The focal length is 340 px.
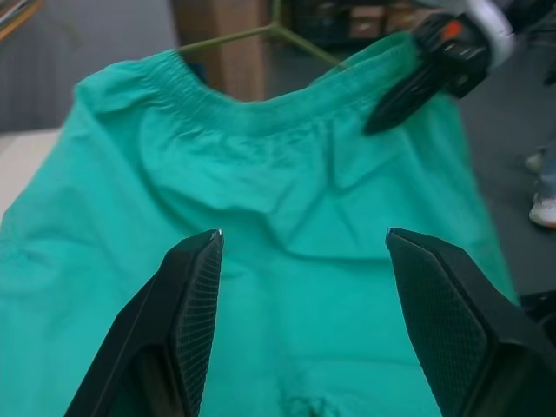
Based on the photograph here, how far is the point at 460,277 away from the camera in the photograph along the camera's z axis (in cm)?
7.0

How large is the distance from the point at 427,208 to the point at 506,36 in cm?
13.5

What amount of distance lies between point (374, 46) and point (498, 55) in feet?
0.30

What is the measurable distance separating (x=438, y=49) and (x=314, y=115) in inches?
4.05

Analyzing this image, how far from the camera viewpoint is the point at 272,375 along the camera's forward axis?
0.22 meters

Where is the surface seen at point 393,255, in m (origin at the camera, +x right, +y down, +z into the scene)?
(0.035, 0.014, 0.103)

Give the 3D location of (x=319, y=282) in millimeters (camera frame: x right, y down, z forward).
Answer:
(32, 56, 264)

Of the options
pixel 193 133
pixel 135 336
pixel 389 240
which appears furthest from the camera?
pixel 193 133

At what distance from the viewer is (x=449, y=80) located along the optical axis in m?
0.26

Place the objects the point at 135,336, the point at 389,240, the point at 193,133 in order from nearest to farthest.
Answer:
the point at 135,336 → the point at 389,240 → the point at 193,133

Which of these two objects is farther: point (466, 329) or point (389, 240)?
point (389, 240)

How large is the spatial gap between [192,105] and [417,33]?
184 mm

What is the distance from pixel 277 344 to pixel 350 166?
6.01 inches

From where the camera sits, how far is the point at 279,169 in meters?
0.28

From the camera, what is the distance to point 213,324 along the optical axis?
0.09 metres

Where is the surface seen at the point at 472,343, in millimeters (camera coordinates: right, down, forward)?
(36, 25, 63)

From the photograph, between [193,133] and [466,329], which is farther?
[193,133]

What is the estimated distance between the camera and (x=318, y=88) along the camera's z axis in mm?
284

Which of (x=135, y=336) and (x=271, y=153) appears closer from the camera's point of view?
(x=135, y=336)

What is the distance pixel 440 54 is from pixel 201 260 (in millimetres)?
253

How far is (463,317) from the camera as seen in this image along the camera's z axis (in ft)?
0.22

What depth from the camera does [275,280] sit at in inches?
10.38

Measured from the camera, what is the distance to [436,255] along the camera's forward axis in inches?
3.06
